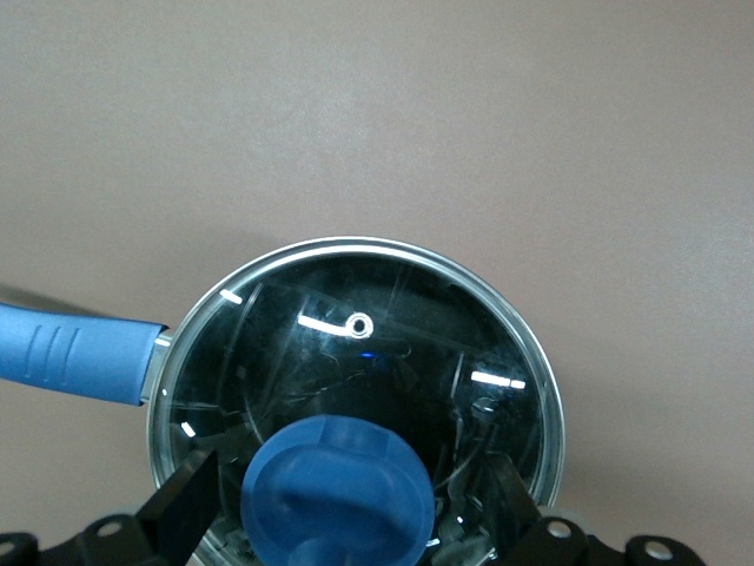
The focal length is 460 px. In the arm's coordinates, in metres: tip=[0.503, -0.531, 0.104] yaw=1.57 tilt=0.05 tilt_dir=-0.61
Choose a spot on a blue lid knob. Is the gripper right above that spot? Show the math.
Blue lid knob: at (338, 473)
Where the gripper would land: (352, 460)
Gap right in the picture: about -0.001 m
Gap up in the picture: about 0.011 m, ignoring height (the point only appears below the landing spot because of the viewpoint)
Picture right, in the arm's axes = (cos(yaw), sin(yaw)) = (cos(1.57), sin(1.57)) = (0.001, 1.000)
Picture up, in the arm's axes = (-sin(yaw), cos(yaw)) = (-1.000, 0.001)
Move = gap right * picture right + gap up * picture up = -0.001 * (0.001, 1.000) + 0.011 * (-1.000, 0.001) = (-0.011, -0.001) m
Target = tip + move = (0.503, -0.531) + (-0.011, -0.001) = (0.492, -0.532) m
Length of the move = sqrt((-0.011)^2 + (-0.001)^2) = 0.011 m
Lined up (within 0.02 m)? 0.011 < 0.02, so yes
